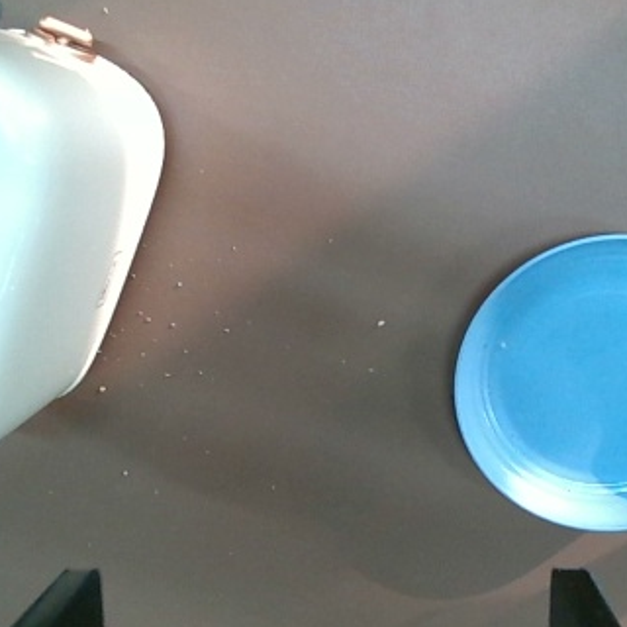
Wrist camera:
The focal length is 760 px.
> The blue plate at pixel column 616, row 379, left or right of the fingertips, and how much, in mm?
Right 167mm.
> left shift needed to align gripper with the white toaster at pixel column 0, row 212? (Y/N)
Y.
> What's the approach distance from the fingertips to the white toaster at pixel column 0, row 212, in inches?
6.8in.
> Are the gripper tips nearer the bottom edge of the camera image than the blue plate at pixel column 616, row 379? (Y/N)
Y.
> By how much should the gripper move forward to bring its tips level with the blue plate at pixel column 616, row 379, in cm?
33.3cm.
